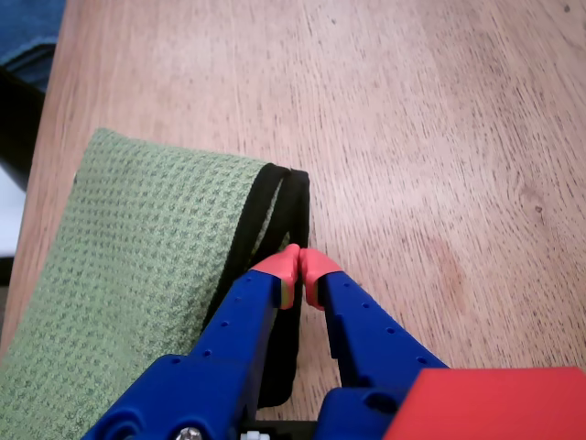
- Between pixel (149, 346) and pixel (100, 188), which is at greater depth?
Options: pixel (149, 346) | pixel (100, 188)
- pixel (100, 188)
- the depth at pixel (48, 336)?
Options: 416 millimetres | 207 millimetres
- 207 millimetres
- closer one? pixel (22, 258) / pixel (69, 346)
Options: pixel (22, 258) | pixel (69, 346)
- pixel (69, 346)
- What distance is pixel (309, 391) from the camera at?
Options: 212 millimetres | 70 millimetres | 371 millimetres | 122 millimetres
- 212 millimetres
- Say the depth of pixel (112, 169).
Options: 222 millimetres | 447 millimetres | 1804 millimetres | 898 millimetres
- 222 millimetres
